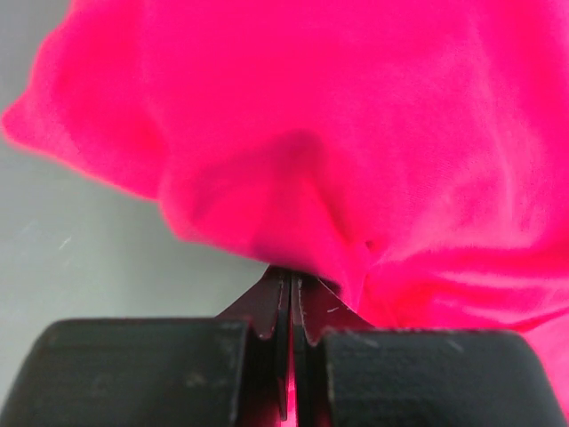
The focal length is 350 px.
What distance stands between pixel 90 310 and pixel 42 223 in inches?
1.55

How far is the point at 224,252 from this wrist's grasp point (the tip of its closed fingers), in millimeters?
29

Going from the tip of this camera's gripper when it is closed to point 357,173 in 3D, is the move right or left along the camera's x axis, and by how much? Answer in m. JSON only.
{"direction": "right", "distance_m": 0.023}

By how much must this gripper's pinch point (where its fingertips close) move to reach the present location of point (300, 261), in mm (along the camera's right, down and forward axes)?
(3, -3, -26)

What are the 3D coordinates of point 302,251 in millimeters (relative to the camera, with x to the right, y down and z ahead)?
(5, 13, 124)

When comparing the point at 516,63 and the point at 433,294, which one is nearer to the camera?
the point at 516,63

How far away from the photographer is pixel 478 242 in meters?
0.137

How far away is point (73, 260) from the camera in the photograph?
0.131 m

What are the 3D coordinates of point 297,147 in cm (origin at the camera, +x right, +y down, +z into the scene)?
(0.3, -2.3, 12.0)

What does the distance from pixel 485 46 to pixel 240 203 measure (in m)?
0.098

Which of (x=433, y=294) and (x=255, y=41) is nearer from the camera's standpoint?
(x=255, y=41)

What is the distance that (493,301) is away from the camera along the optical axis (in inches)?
5.87

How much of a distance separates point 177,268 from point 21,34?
0.296 feet

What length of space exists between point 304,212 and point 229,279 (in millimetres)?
43

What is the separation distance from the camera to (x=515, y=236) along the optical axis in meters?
0.140

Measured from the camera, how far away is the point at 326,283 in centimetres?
12.1

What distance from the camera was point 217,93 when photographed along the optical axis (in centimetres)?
11.2

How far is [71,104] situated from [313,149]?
0.080 meters

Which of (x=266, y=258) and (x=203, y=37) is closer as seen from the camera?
(x=203, y=37)

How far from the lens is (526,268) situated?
0.145 m

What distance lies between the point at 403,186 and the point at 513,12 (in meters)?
0.064

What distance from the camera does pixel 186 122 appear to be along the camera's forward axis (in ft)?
0.372

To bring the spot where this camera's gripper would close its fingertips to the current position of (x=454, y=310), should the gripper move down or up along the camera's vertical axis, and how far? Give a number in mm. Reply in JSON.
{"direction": "down", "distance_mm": 22}

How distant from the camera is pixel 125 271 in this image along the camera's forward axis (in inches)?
5.32

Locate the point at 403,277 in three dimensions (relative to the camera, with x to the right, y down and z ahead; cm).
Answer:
(4.6, 2.5, 14.0)
